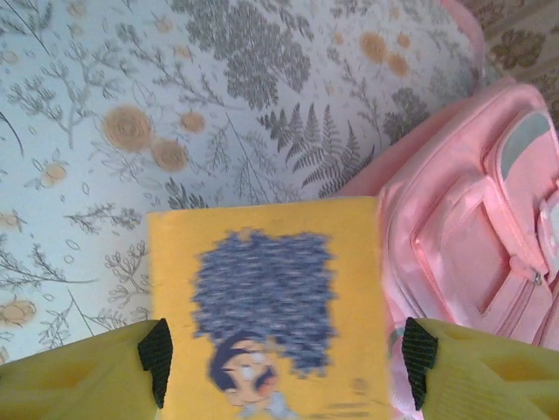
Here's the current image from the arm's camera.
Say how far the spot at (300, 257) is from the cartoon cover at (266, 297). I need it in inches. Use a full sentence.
The cartoon cover at (266, 297) lies at a distance from the spot at (300, 257) of about 1.3 inches.
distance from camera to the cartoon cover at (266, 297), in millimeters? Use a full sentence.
The range from the camera to the cartoon cover at (266, 297) is 207 millimeters.
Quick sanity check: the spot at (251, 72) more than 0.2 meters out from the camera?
Yes.
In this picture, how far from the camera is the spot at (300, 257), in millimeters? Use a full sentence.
The spot at (300, 257) appears at a camera distance of 203 millimeters.
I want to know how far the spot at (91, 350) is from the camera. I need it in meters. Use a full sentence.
The camera sees the spot at (91, 350) at a depth of 0.073 meters.
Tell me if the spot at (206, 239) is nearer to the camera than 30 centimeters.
Yes.
